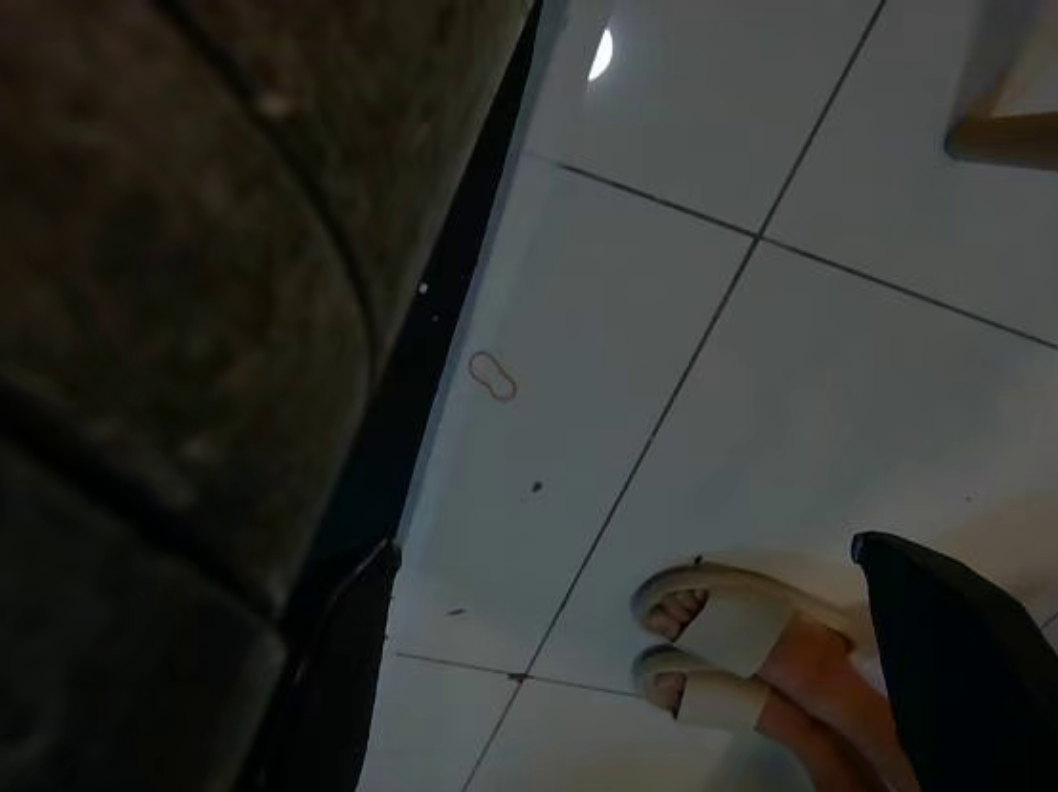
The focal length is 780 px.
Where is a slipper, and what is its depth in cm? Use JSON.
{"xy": [747, 611], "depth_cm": 77.1}
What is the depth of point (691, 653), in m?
0.81
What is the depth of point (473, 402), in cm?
64.9
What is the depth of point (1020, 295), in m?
0.60
